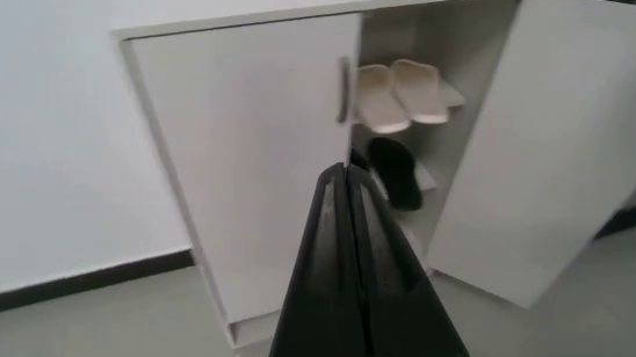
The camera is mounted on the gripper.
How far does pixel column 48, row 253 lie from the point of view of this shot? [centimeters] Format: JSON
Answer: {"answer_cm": 83.7}
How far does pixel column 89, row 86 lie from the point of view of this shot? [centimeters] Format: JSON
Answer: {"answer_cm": 63.2}
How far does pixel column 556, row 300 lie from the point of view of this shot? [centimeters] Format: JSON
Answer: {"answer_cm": 96.6}
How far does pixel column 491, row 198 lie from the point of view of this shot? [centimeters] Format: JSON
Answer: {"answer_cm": 66.1}
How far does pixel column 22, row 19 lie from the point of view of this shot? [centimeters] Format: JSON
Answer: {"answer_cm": 54.9}
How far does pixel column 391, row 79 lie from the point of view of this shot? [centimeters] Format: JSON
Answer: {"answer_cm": 61.5}
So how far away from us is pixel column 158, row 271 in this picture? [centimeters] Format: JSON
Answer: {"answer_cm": 97.3}
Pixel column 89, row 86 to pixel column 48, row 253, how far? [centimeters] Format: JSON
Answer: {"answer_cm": 44.1}
